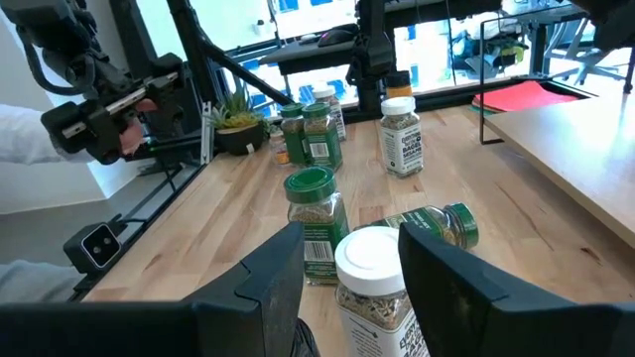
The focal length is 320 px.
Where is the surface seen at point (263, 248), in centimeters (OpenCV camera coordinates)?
(-1.6, 1.8, 8.3)

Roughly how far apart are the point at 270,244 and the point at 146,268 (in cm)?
37.8

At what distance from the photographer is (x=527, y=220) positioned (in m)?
0.333

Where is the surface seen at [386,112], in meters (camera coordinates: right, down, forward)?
(0.085, -0.092, 0.433)

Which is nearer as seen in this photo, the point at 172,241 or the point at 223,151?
the point at 172,241

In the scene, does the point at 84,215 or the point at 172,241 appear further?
the point at 84,215

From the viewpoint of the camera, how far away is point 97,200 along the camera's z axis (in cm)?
266.9

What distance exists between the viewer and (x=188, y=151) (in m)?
0.760

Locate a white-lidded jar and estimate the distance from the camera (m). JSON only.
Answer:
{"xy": [372, 283], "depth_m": 0.161}

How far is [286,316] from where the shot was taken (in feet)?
0.256

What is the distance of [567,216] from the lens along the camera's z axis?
12.90 inches

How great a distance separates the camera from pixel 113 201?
257.8 cm

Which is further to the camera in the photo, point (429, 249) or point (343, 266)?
point (343, 266)

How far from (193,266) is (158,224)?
0.500 feet

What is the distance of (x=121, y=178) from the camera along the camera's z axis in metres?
2.822

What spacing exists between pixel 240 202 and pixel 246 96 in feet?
1.012

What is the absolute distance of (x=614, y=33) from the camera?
302mm

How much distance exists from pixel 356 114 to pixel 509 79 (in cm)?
35.3
